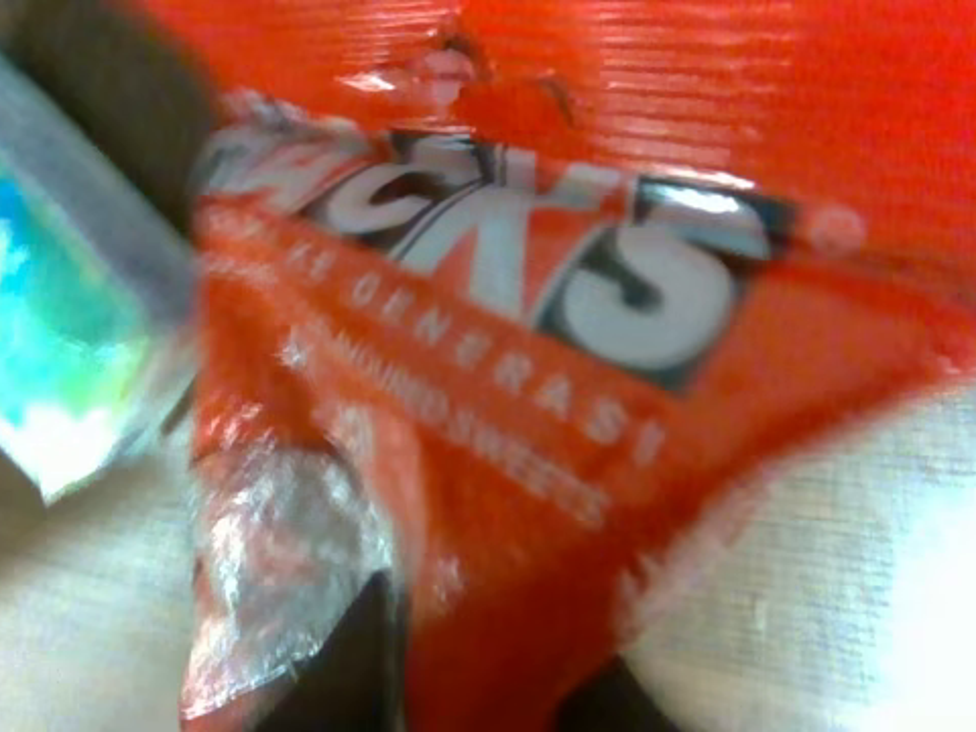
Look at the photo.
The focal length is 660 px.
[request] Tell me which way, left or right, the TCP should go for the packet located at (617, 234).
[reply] right
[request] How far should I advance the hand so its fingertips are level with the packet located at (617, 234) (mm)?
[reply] 22 mm
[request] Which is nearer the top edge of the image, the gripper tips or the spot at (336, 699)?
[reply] the gripper tips
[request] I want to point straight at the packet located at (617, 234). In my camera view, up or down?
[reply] up
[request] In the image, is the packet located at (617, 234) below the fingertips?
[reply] no
